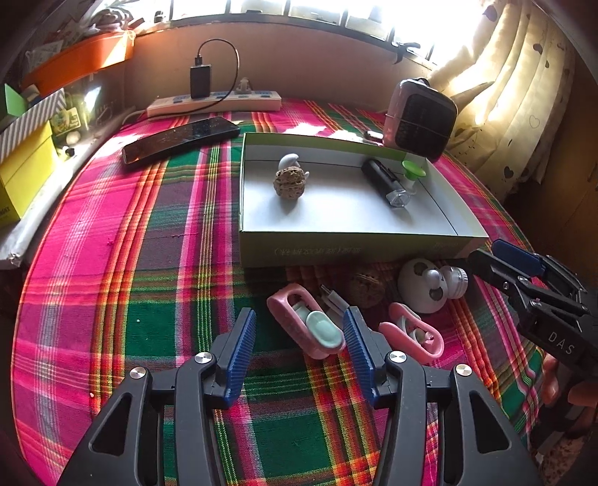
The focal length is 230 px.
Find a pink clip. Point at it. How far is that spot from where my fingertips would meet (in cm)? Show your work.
Where the fingertips would meet: at (298, 314), depth ≈ 13.1 cm
Pink clip: at (320, 345), depth ≈ 11.0 cm
Ahead = object depth - fingertip depth = 11.0 - 13.1 = -2.1 cm
Right of the fingertips ≈ 1.1 cm
Down from the fingertips ≈ 1.1 cm
Straight-line distance = √(ahead² + right² + down²) = √((-2.1)² + 1.1² + 1.1²) = 2.6 cm
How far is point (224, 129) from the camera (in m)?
0.265
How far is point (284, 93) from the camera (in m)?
0.468
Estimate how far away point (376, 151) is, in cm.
25.0
